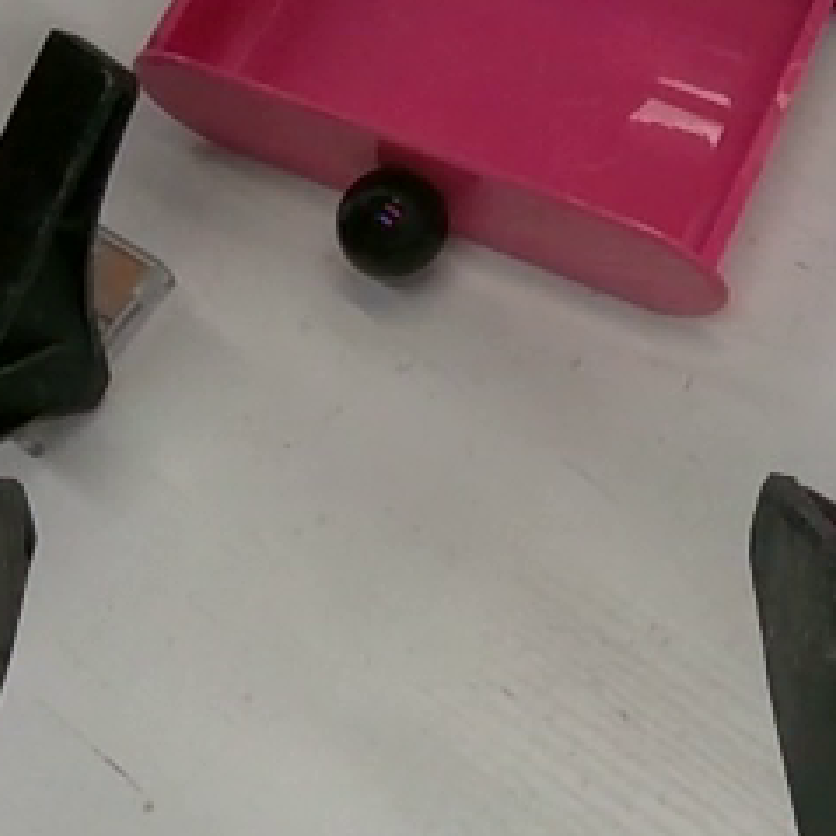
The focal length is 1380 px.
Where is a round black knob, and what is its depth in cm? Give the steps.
Position in the image: (393, 222)
Edges: (391, 169), (391, 278)
Apparent span = 278 - 169 = 109 px
Actual span: about 2.9 cm
Depth = focal length * actual span / apparent span = 1380 * 2.9 / 109 = 36.7 cm
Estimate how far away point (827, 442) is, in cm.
35.9
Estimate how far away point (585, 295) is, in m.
0.382
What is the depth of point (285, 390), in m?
0.380
